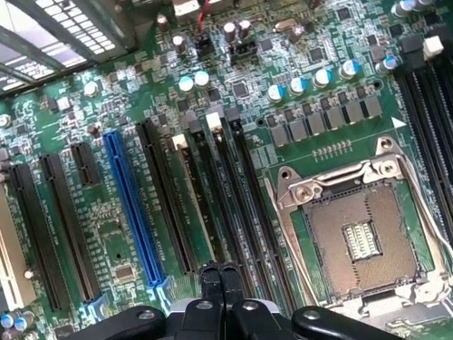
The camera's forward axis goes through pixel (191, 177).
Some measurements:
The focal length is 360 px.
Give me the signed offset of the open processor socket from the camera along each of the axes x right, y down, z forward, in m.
(0.094, 0.036, 0.198)
